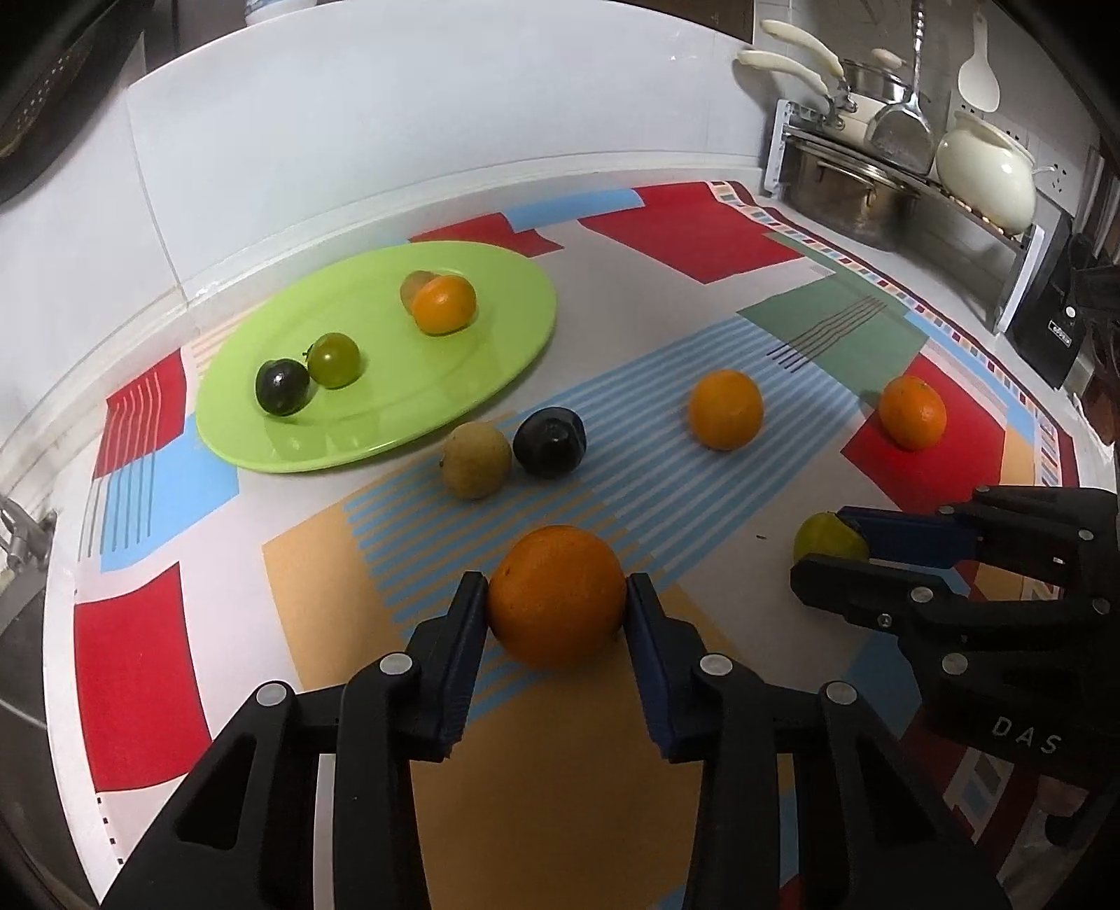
more remote of the small orange fruit located at x=558, y=589 and the dark round fruit located at x=550, y=444: the dark round fruit
the dark round fruit located at x=550, y=444 grasp width: 2.7 centimeters
depth reading for the green plate: 19.7 centimeters
the small orange fruit located at x=558, y=589 physical width: 3.4 centimeters
